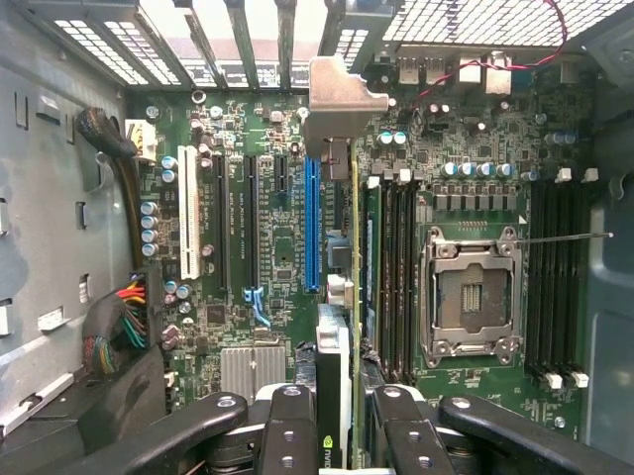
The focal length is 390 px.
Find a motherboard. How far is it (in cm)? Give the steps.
Pixel: (470, 173)
Endpoints: (143, 249), (583, 254)
Apparent size = √((583 - 143)² + (254 - 249)²) = 440 px
Physical size ≈ 31.2 cm
Depth = focal length · physical size / apparent size = 390 · 31.2 / 440 = 27.7 cm
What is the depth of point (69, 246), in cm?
19.2
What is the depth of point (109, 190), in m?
0.23
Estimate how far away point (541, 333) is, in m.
0.29
